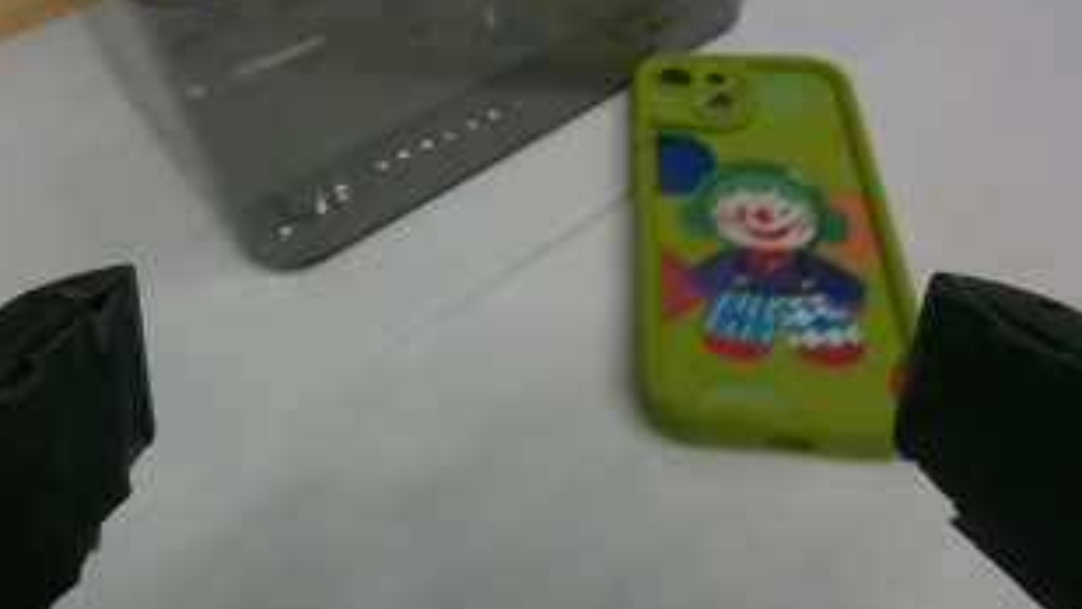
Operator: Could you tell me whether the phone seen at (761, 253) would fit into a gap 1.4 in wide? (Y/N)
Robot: N
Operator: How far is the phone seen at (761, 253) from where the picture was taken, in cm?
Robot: about 22.3 cm
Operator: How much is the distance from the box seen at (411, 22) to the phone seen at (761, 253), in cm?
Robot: about 12.0 cm
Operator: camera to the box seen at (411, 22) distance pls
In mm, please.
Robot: about 204 mm
